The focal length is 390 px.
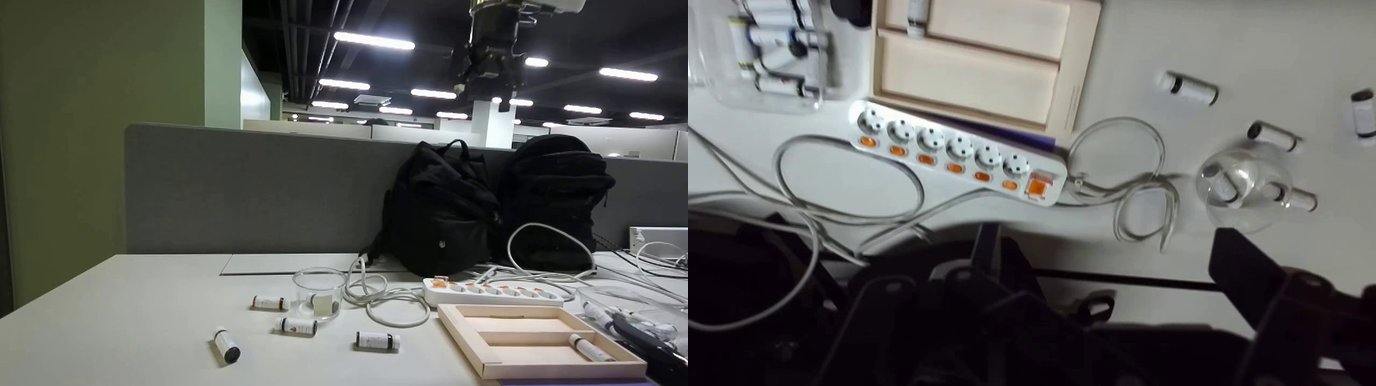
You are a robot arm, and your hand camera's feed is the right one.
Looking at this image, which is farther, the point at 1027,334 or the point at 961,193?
the point at 961,193

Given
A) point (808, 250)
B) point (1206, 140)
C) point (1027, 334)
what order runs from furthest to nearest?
1. point (808, 250)
2. point (1206, 140)
3. point (1027, 334)

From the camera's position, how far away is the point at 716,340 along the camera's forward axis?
1.797 ft

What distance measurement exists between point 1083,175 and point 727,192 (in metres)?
0.559

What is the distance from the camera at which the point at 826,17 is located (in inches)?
20.67

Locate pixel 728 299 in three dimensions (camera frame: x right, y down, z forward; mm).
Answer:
(-446, 154, 577)

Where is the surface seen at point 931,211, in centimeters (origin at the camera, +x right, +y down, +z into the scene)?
(-16.4, 2.8, 63.2)

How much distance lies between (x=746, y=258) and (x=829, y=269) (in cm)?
11.8

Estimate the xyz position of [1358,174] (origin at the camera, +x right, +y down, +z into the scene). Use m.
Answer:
(0.504, -0.032, 0.615)

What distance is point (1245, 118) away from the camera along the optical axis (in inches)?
22.81

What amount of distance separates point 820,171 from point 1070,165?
38.5 cm

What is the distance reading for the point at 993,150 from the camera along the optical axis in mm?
570

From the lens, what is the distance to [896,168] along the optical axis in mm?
605

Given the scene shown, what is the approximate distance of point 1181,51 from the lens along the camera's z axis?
0.542 m

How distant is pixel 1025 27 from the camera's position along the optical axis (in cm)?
53.0

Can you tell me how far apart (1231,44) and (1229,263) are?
498 mm

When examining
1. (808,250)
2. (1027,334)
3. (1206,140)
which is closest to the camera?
(1027,334)

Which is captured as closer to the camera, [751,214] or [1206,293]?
[751,214]

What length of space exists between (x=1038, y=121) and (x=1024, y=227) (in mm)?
177

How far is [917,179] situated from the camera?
0.612 metres

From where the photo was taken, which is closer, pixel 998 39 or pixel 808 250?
pixel 998 39

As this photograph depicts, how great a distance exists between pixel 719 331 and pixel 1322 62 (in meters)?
0.920

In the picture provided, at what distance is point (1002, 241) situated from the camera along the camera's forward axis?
62.4cm
